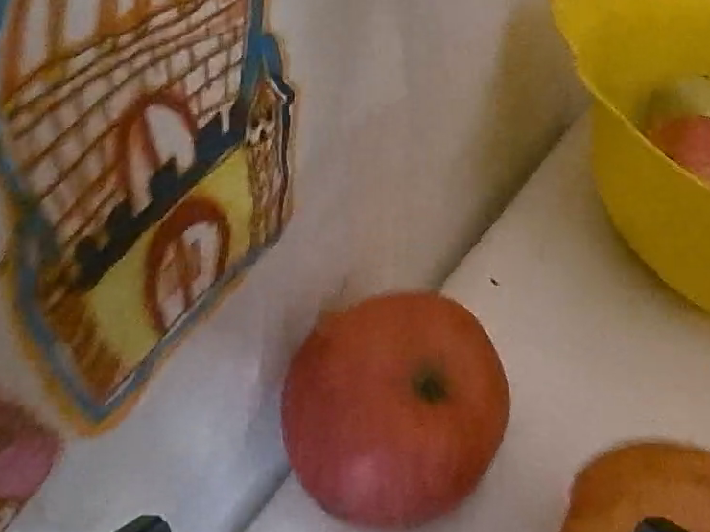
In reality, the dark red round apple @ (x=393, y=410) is 6.6 centimetres wide.
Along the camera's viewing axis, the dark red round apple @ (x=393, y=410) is 18.0 centimetres out.
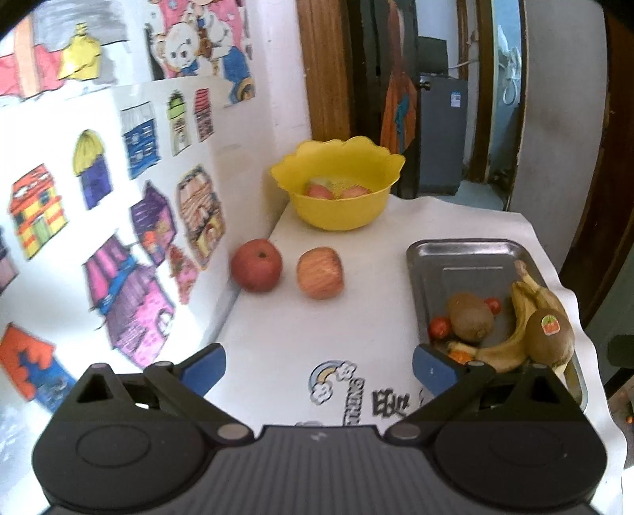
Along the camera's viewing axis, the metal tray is 40.0 centimetres out.
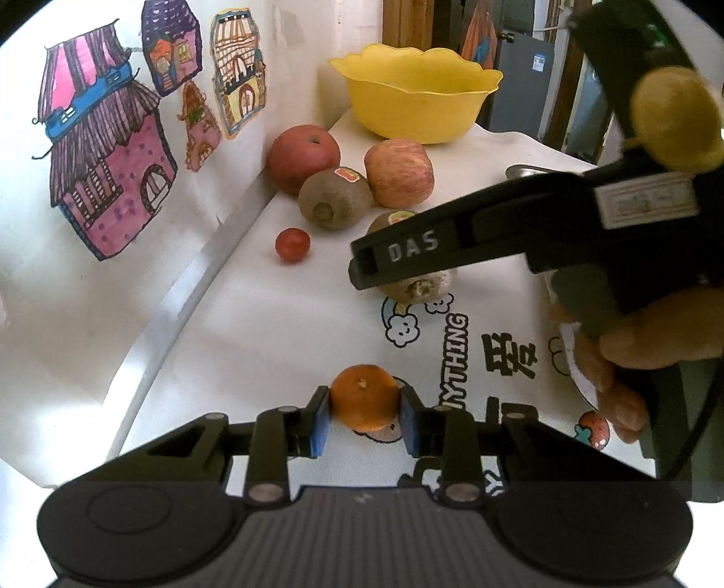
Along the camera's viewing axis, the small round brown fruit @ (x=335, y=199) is 24.0 centimetres out.
